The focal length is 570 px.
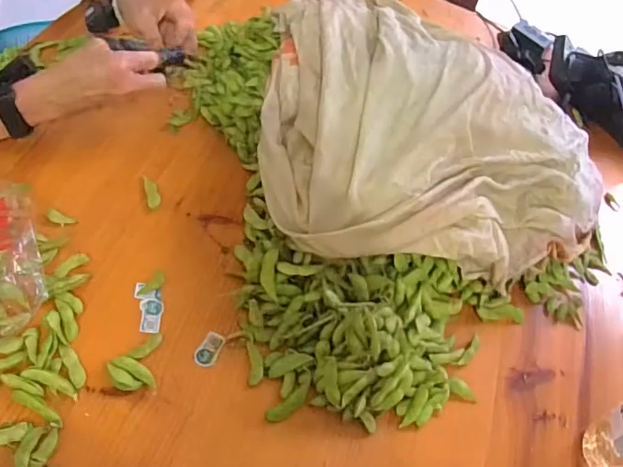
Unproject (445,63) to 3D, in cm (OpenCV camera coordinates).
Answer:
(14.5, -17.2, 55.7)

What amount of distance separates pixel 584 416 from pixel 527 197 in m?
0.240

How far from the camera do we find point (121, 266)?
49.3cm

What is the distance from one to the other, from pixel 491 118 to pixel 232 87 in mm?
299

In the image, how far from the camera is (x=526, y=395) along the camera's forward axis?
0.535 meters

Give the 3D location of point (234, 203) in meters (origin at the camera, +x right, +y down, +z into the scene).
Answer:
(-0.078, -0.031, 0.571)

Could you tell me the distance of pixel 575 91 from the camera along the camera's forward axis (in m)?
0.890

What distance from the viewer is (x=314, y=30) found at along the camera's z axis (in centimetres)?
59.3

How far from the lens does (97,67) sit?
1.683 feet

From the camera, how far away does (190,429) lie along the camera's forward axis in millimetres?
425

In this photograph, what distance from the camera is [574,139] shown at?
63.2 cm

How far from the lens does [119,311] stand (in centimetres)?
46.5

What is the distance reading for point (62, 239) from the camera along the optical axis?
49.3 cm

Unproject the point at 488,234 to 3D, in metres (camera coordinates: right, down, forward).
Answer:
(0.172, 0.000, 0.526)
